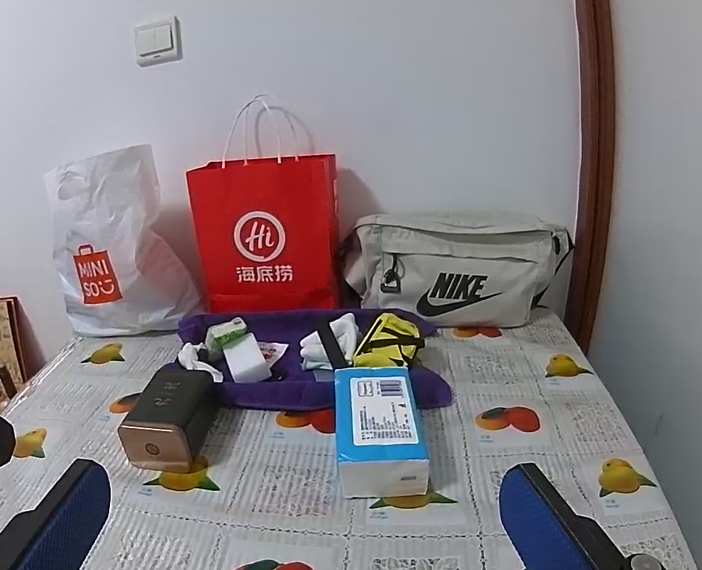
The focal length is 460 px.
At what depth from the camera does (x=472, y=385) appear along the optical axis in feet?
2.013

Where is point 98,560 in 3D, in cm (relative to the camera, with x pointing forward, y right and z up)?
(33.3, -23.9, -26.1)

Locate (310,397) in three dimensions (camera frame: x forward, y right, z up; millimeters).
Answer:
(560, -49, -140)

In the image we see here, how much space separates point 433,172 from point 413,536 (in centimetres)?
63.6

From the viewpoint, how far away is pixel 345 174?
83.1 cm

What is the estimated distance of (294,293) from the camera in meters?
0.777

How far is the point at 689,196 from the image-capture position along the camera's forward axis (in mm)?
534

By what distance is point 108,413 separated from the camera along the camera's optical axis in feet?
1.819

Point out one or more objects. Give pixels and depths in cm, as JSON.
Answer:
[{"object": "white sponge block", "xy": [244, 364], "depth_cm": 60.7}, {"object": "brown box", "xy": [166, 418], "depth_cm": 45.3}, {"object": "yellow-black pouch", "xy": [390, 344], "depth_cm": 61.3}, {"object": "blue tissue pack", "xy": [380, 426], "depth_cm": 45.1}, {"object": "purple cloth", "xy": [274, 388], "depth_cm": 55.8}]

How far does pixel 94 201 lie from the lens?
646mm

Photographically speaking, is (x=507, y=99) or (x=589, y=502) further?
(x=507, y=99)

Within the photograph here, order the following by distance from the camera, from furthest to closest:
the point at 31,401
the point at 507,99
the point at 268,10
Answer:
1. the point at 507,99
2. the point at 268,10
3. the point at 31,401

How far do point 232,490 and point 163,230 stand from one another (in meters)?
0.594

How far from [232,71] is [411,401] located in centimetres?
64.8

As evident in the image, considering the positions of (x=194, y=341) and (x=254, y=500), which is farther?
(x=194, y=341)

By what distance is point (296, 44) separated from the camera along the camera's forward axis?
743 millimetres

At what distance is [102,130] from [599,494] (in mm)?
1002

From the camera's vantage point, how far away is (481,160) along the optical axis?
32.28 inches
